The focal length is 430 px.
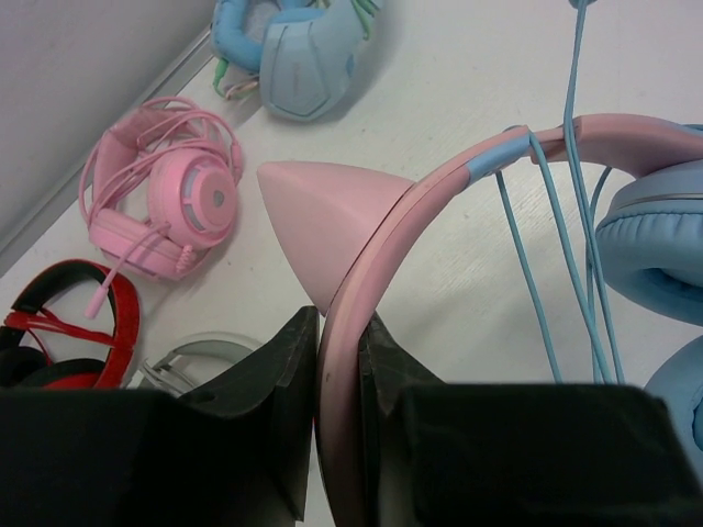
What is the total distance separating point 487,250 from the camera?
42.5 centimetres

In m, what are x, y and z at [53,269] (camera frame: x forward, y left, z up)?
(0.487, 0.346, 0.000)

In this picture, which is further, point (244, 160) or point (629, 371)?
point (244, 160)

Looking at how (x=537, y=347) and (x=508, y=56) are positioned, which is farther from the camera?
(x=508, y=56)

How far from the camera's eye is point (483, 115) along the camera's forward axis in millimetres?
445

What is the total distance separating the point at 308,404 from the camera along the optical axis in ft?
0.346

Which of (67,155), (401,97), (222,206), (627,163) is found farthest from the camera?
(67,155)

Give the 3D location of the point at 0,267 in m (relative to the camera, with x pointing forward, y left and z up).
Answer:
(0.560, 0.468, 0.002)

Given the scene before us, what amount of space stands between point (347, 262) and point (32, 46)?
538 millimetres

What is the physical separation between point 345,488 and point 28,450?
90 millimetres

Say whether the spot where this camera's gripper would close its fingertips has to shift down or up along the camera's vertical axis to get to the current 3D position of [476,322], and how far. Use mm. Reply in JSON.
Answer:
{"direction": "down", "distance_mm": 35}

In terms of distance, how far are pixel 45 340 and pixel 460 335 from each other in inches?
19.08

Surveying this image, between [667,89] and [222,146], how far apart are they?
17.80 inches

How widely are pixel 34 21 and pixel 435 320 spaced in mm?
516

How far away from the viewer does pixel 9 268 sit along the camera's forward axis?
1.818ft

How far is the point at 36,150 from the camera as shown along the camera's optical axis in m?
0.538

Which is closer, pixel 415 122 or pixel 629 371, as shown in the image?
pixel 629 371

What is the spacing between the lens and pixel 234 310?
47.2cm

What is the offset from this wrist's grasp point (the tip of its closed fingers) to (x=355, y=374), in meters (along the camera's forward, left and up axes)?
(-0.040, -0.006, -0.011)

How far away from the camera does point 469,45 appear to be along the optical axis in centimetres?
46.0

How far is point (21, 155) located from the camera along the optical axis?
529mm

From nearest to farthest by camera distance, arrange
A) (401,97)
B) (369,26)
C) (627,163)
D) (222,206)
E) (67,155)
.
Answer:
(627,163) → (369,26) → (222,206) → (401,97) → (67,155)

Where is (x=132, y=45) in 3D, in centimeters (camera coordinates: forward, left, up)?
(52.5, 27.5, 27.7)

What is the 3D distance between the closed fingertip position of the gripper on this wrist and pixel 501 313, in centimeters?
30.4

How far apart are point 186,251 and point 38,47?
29.0 cm

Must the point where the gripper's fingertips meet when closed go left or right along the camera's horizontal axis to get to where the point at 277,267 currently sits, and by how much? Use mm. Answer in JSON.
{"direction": "left", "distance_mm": 78}

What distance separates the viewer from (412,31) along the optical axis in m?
0.476
